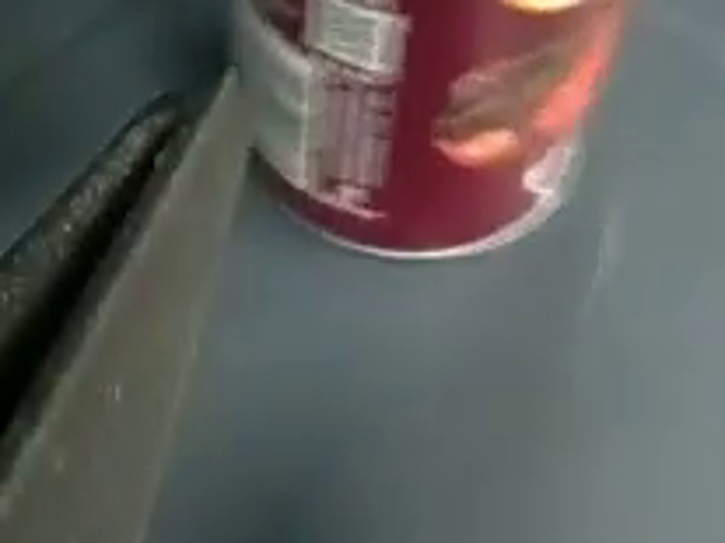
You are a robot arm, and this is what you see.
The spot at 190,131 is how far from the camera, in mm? Looks like 117 mm.
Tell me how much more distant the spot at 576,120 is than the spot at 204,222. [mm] by 74 mm
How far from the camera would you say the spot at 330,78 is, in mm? It's 173 mm away.
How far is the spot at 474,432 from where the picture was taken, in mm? About 188 mm from the camera.
